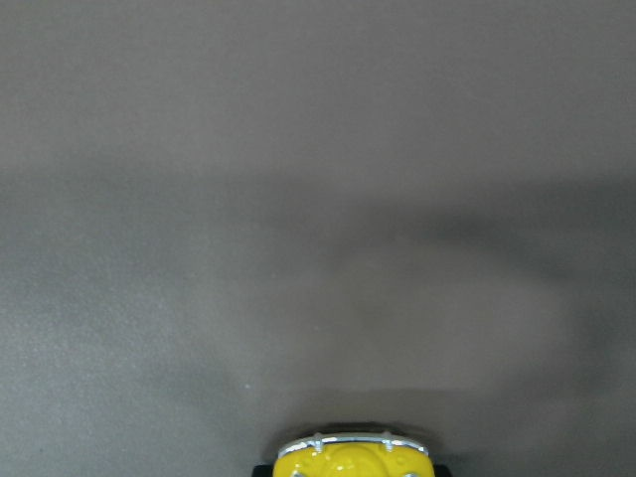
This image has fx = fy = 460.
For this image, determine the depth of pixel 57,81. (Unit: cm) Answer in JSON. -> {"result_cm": 9.4}
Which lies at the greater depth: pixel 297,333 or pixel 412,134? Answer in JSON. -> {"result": "pixel 297,333"}
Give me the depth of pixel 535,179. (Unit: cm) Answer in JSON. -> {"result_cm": 10.6}
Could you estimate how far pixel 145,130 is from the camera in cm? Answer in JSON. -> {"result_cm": 9.9}
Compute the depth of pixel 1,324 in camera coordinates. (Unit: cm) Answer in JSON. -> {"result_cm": 12.2}
